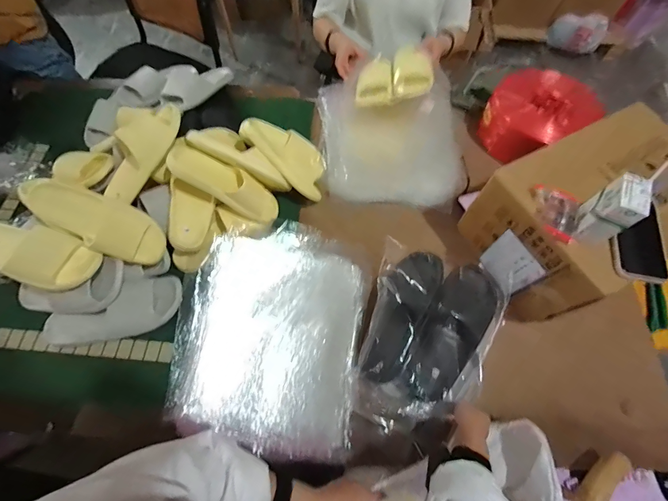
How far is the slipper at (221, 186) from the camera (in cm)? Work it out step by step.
Edge pixels: (169, 151), (277, 213)
Physical span across the line of sight ≈ 28.8 cm
Span in the image = √((277 - 169)² + (213 - 151)²) = 125 px
Focal length ≈ 330 px
Distance = focal length · physical span / span in the image = 330 · 28.8 / 125 = 76.0 cm
